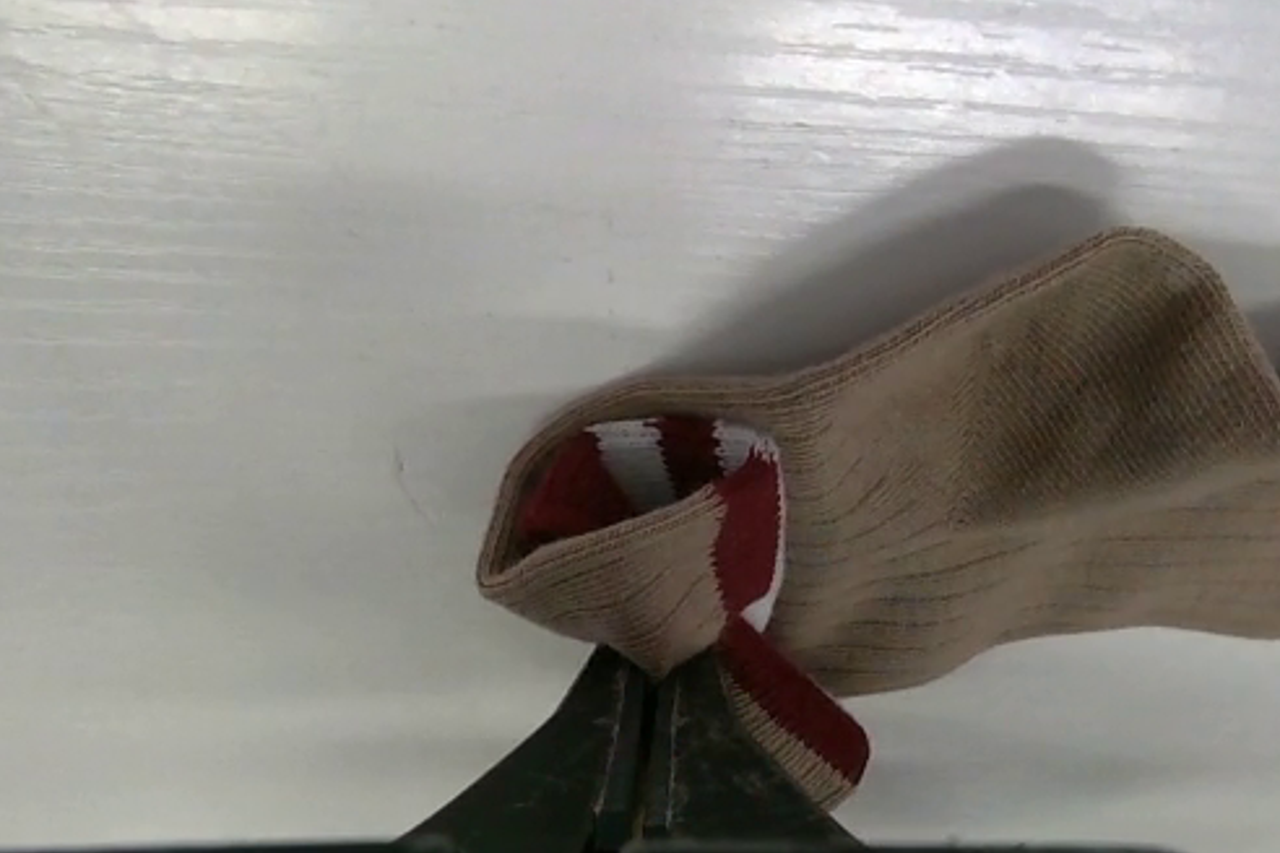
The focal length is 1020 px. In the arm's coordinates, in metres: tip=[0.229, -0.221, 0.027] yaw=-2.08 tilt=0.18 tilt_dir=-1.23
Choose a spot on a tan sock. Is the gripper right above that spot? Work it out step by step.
Tan sock: pixel (1075, 451)
Where the gripper would land: (649, 576)
Error right in the picture ≈ 0.059 m
Error up in the picture ≈ 0.026 m
Picture right, in the arm's axes = (cos(yaw), sin(yaw)) = (cos(-2.08), sin(-2.08)) = (-0.487, -0.873)
Picture up, in the arm's axes = (-sin(yaw), cos(yaw)) = (0.873, -0.487)
Move = error right × picture right + error up × picture up = 0.059 × (-0.487, -0.873) + 0.026 × (0.873, -0.487) = (-0.006, -0.064) m
Target = tip + move = (0.229, -0.221) + (-0.006, -0.064) = (0.223, -0.285) m
Length of the move = √((-0.006)² + (-0.064)²) = 0.064 m
Lined up (within 0.02 m)? 0.064 ≥ 0.02, so no
